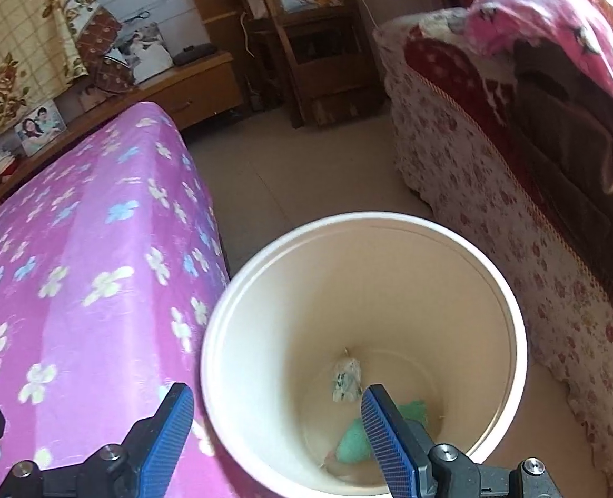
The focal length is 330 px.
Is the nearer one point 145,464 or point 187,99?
point 145,464

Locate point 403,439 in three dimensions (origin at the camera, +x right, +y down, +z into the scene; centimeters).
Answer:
(2.9, 5.2, 7.6)

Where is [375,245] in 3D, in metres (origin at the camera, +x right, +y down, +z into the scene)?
(0.070, -0.005, 0.325)

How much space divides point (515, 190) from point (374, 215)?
28.1cm

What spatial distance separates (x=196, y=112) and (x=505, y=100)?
1.25m

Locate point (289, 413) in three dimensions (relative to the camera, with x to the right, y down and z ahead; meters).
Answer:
(-0.019, 0.212, 0.381)

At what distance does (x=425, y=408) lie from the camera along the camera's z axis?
374 mm

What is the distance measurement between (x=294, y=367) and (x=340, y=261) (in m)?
0.16

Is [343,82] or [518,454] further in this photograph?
[343,82]

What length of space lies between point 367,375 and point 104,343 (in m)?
0.37

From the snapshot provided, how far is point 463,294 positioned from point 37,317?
1.273 feet

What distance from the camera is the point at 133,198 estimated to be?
0.965 ft

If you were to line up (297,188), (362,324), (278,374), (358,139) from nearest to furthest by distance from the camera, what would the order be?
(278,374) → (362,324) → (297,188) → (358,139)

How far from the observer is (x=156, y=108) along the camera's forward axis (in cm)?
58.7

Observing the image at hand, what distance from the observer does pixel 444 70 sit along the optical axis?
0.44 meters

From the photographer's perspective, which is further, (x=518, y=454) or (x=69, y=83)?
(x=69, y=83)

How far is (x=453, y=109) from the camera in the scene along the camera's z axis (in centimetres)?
49.9

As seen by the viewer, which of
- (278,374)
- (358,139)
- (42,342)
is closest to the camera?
(42,342)

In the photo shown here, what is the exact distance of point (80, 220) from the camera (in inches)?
11.54

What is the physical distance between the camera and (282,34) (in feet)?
3.38

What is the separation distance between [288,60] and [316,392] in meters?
1.14

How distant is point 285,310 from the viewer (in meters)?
0.35

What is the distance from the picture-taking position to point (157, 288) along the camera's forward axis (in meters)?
0.24
